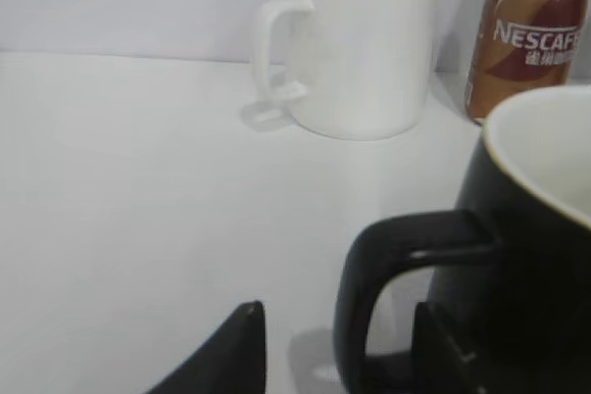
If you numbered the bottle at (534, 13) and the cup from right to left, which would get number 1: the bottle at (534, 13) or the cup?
The bottle.
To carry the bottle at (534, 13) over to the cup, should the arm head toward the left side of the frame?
Yes.
